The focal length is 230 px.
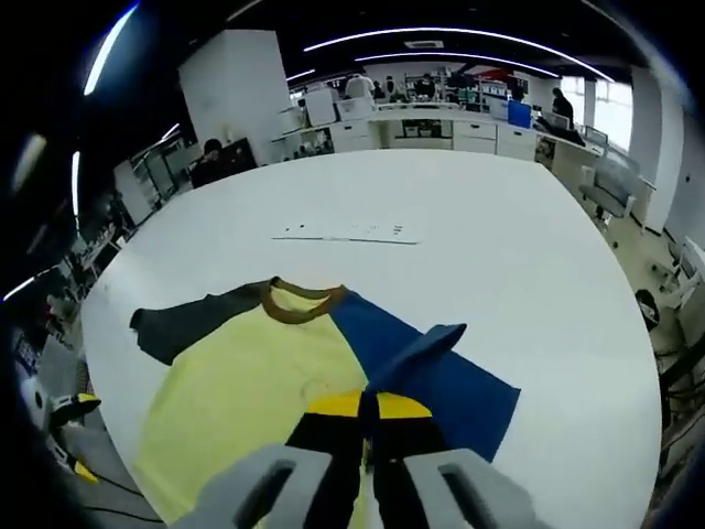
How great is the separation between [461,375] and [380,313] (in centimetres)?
12.0

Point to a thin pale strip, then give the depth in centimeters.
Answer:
(339,238), 41.6 centimeters

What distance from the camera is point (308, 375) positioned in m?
0.236

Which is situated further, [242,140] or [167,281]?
[242,140]

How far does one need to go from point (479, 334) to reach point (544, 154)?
426.3 cm

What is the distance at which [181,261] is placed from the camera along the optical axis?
490 millimetres

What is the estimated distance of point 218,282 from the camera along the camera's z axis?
0.390 meters

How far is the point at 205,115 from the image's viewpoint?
67.77 inches

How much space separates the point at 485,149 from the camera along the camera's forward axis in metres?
1.634

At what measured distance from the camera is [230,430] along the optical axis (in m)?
0.193

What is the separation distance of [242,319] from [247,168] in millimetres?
2492

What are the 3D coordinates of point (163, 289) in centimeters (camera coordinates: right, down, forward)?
(-49.8, 1.4, 42.0)

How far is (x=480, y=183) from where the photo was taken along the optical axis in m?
0.516

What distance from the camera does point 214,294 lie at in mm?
360

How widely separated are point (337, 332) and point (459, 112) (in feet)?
9.055

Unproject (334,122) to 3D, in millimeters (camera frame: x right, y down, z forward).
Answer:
(-283, -1544, 1833)

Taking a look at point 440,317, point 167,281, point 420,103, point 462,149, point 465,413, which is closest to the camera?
point 465,413

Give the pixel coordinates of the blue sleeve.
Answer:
[425,353]

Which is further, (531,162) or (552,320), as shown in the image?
(531,162)
